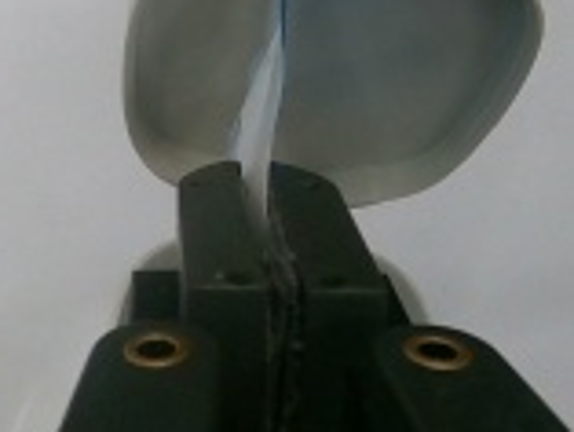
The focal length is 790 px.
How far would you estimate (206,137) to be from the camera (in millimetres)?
175

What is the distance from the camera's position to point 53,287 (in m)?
0.27

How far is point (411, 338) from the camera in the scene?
0.08 metres

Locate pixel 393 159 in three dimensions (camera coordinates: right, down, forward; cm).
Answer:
(2.3, -1.3, 18.3)

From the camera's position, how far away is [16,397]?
0.833 ft

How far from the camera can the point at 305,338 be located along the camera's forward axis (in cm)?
8.8

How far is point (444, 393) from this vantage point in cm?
7.5

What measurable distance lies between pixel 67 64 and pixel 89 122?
0.100 feet

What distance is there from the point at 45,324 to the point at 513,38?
0.18 m

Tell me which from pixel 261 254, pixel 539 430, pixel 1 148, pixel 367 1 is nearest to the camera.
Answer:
pixel 539 430

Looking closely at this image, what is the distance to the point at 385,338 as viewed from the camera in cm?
8.4

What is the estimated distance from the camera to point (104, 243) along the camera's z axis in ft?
0.94

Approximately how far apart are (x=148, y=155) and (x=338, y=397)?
0.10 metres

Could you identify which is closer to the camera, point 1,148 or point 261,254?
point 261,254

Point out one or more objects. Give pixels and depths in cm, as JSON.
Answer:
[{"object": "white rounded bowl", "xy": [374, 45], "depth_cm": 15.4}]

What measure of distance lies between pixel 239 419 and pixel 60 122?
243 millimetres

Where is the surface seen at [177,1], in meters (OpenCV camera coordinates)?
(-0.020, -0.038, 0.140)

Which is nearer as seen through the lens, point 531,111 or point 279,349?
point 279,349
